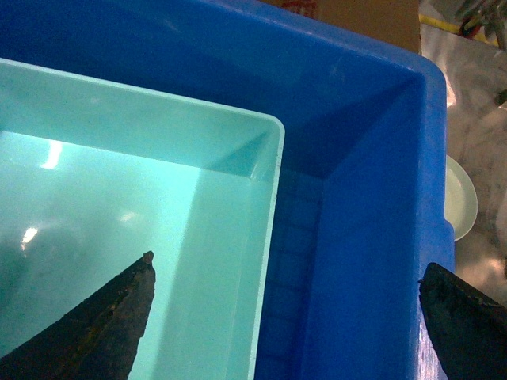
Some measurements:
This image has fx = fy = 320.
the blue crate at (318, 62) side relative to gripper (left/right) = Right
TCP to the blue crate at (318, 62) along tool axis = 6.3 inches
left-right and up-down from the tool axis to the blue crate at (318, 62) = Right 1.2 inches; up 1.6 inches
